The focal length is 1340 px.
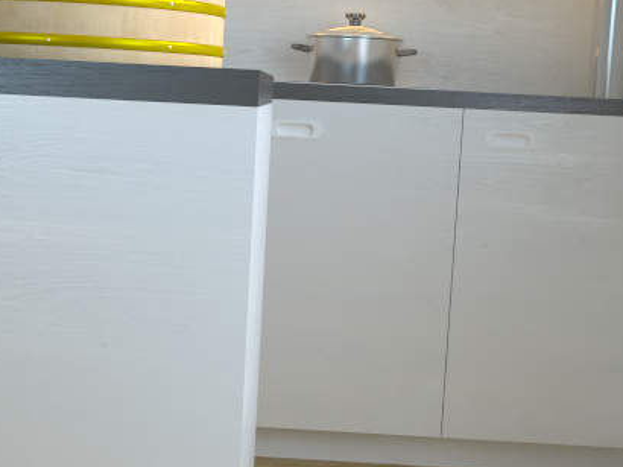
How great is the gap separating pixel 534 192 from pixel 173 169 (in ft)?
6.34

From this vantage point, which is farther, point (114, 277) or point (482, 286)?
point (482, 286)

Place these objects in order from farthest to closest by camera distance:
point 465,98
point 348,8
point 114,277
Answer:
point 348,8, point 465,98, point 114,277

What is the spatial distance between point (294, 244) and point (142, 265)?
1.81 m

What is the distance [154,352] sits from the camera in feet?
4.87

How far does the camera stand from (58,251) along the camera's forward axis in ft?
4.83

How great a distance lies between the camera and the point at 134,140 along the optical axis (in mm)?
1460

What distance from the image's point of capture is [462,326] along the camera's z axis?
3.31m

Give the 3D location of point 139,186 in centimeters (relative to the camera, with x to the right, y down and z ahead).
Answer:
(-19, -5, 146)

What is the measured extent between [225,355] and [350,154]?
1.82 meters

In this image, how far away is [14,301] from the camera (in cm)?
148

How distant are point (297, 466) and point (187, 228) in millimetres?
1981

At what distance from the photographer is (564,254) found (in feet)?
10.8

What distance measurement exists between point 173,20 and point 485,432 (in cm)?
198

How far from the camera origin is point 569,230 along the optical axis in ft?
10.8

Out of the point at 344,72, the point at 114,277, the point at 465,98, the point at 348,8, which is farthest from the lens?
the point at 348,8

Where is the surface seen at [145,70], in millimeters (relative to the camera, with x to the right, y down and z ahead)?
(-180, -176, 1452)

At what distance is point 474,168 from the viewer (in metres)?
3.27

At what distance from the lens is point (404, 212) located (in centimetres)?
327

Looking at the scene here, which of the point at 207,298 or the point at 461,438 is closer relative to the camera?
the point at 207,298

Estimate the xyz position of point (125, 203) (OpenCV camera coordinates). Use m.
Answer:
(-0.20, -0.03, 1.47)

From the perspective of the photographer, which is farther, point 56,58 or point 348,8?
point 348,8

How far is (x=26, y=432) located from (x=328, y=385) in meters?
1.87
